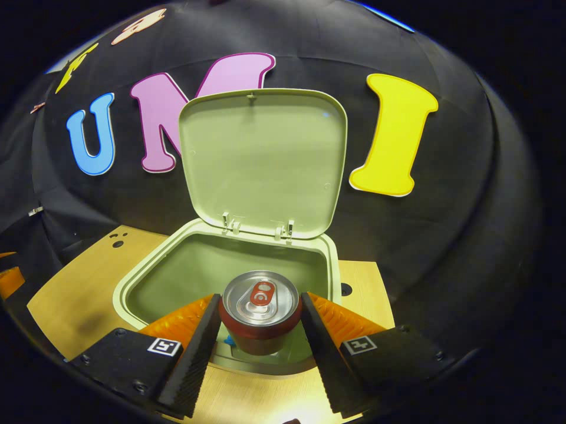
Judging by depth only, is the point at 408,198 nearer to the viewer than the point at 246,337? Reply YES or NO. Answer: NO
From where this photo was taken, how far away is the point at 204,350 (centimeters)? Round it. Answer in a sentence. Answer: It's 7cm away.
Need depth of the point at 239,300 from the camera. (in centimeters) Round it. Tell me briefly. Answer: Maybe 11cm.
